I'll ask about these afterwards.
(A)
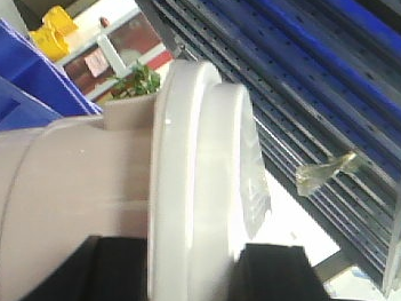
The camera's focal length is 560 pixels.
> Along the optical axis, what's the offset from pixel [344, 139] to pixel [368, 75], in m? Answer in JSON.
{"estimate_m": -0.262}
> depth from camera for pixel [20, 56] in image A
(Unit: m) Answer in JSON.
{"estimate_m": 1.170}
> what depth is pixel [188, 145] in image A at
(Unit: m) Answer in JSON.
{"estimate_m": 0.119}
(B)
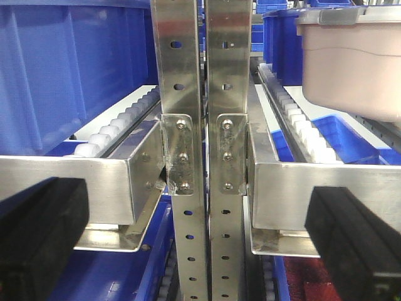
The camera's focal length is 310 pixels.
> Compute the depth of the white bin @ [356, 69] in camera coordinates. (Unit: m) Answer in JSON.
{"estimate_m": 0.421}
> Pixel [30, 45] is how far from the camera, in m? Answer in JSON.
{"estimate_m": 0.318}
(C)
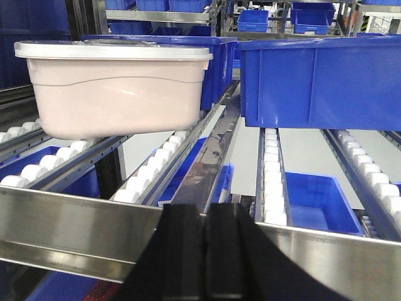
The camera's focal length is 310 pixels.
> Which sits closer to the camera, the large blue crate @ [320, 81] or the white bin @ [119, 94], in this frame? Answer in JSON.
{"estimate": "white bin"}
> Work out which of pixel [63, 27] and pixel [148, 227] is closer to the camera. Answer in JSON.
{"estimate": "pixel [148, 227]"}
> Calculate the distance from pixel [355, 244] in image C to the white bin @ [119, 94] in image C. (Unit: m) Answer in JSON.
{"estimate_m": 0.377}
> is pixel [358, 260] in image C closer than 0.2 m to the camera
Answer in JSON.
{"estimate": false}
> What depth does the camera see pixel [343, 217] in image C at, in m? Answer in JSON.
{"estimate_m": 1.090}
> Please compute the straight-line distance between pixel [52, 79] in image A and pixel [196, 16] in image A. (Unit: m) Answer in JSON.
{"estimate_m": 0.329}
